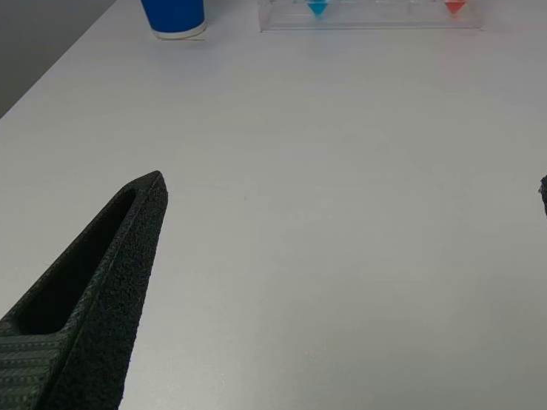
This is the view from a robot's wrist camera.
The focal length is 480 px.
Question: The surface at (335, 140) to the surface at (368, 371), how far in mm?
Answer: 185

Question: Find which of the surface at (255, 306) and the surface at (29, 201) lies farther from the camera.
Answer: surface at (29, 201)

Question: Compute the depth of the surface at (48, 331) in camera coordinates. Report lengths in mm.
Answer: 83

